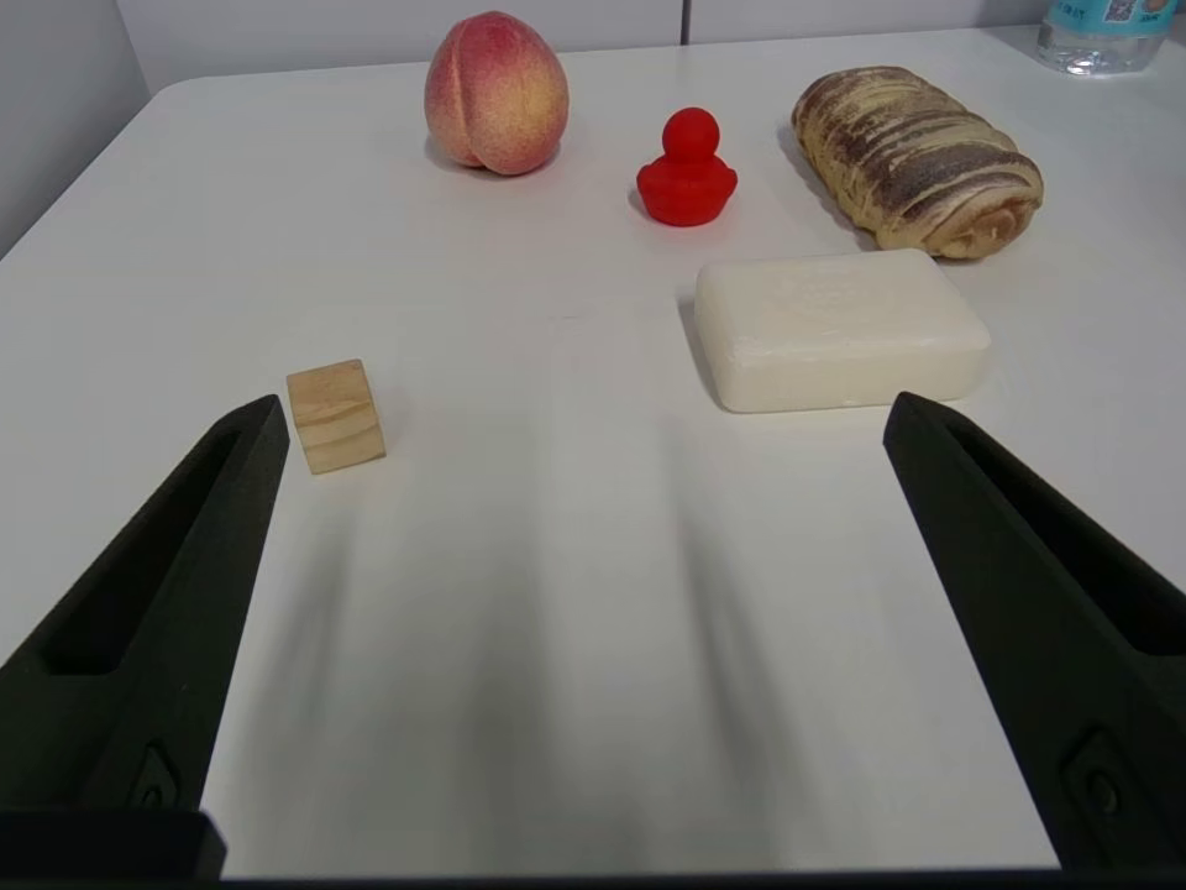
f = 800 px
the duck at 685,173 depth value: 36 cm
object width the duck at 685,173: 4 cm
